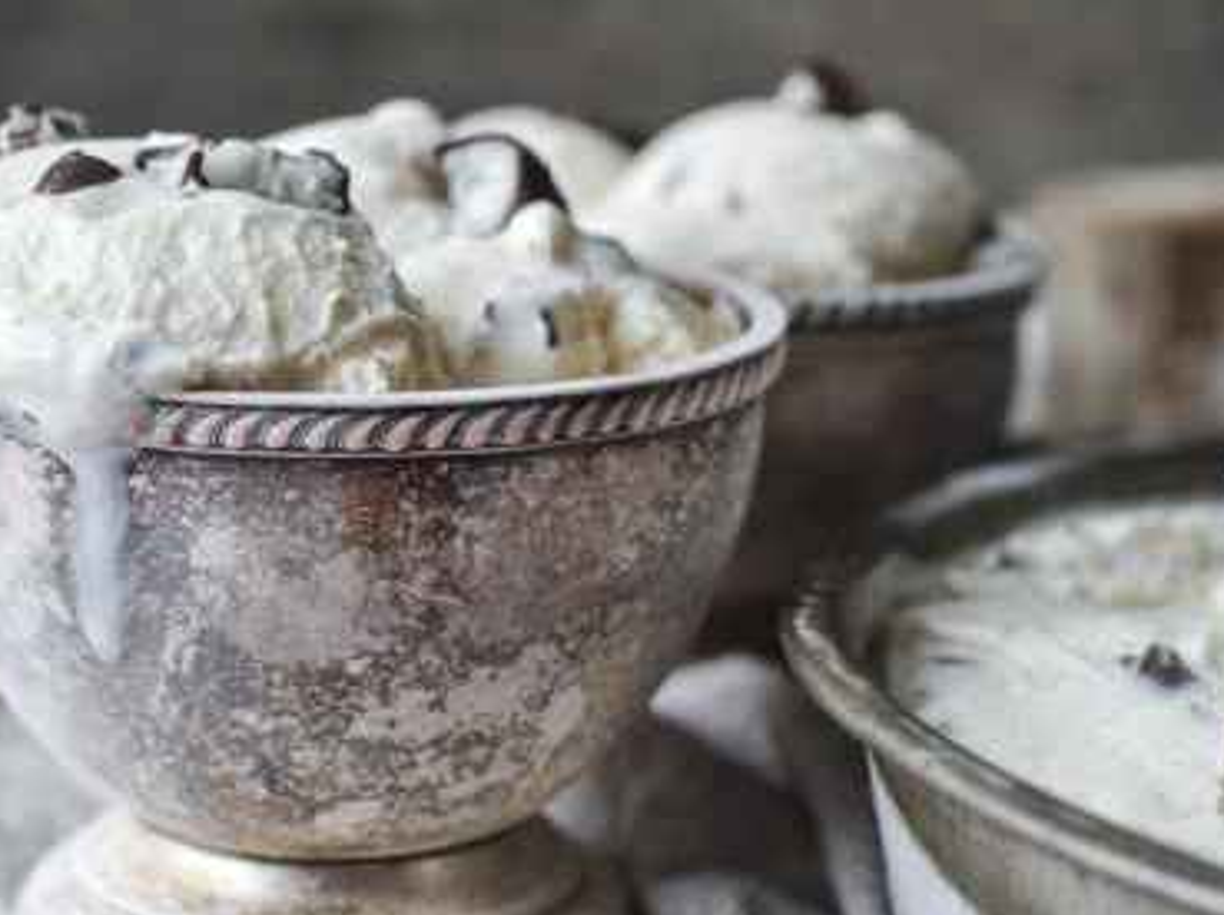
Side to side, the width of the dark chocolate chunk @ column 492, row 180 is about 0.6 inches.
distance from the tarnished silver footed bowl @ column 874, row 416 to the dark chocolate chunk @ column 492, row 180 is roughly 3.0 inches
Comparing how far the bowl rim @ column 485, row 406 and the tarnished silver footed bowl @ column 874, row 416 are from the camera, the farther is the tarnished silver footed bowl.
